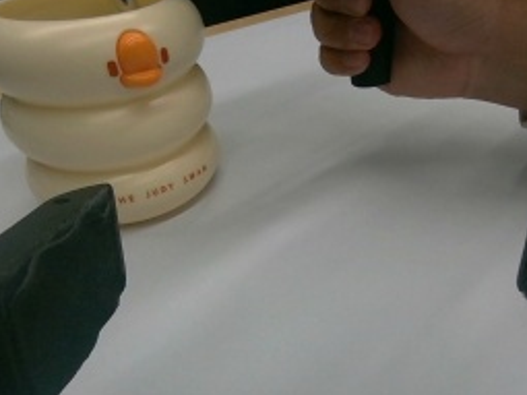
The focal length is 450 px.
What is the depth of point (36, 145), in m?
0.200
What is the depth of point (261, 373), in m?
0.163
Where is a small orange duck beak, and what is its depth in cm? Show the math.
Pixel: (139, 56)
Edges: (129, 85), (147, 36)
Apparent size = sqrt((147 - 129)^2 + (85 - 36)^2) = 52 px
True size: about 2.1 cm
Distance = focal length * true size / apparent size = 450 * 2.1 / 52 = 18.2 cm
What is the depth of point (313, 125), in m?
0.323
